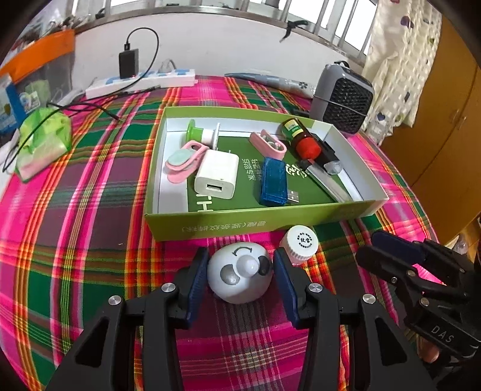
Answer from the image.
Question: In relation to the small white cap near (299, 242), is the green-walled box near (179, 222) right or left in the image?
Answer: Left.

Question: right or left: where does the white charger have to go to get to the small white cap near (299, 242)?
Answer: Right.

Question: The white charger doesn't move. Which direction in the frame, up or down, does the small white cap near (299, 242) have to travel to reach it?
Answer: Up.

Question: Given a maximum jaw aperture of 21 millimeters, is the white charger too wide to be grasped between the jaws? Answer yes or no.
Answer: Yes.

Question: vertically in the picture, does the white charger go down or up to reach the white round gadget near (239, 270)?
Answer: Down.

